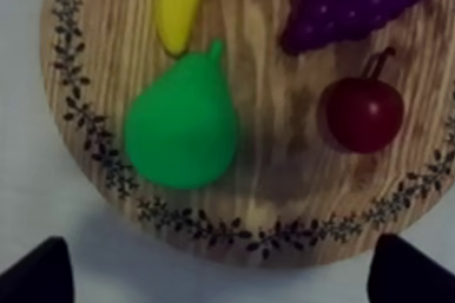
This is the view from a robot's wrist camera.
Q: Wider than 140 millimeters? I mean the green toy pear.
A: No
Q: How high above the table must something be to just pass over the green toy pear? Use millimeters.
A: Its top is 59 millimeters up.
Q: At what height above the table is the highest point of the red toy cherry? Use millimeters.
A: It reaches 47 millimeters.
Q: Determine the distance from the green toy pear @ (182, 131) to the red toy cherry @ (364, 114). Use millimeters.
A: 108 millimeters or so.
